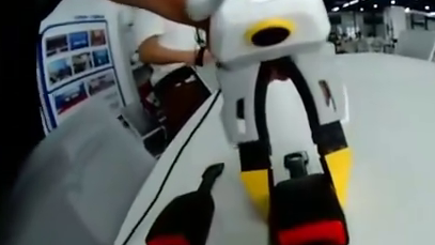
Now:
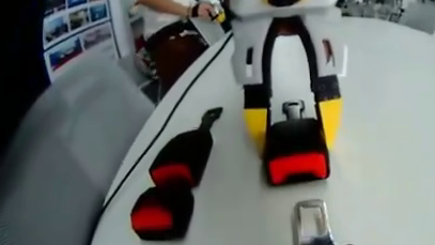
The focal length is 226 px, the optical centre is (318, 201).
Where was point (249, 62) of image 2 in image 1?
[241, 116]
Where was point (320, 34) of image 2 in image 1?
[315, 75]
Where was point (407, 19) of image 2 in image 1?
[401, 49]
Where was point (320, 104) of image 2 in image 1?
[325, 157]
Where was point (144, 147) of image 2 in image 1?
[145, 207]
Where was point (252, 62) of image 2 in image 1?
[244, 116]
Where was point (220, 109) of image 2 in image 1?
[222, 165]
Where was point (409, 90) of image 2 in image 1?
[418, 125]
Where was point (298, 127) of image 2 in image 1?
[304, 187]
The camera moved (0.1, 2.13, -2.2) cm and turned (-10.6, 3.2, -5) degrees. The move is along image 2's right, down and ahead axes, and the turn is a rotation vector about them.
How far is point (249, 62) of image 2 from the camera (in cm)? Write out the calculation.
In image 1: (241, 116)
Lens distortion: too large to triangulate
Estimated depth ≈ 15.8 cm
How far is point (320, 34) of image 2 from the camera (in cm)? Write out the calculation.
In image 1: (315, 75)
Lens distortion: too large to triangulate
Estimated depth ≈ 15.1 cm
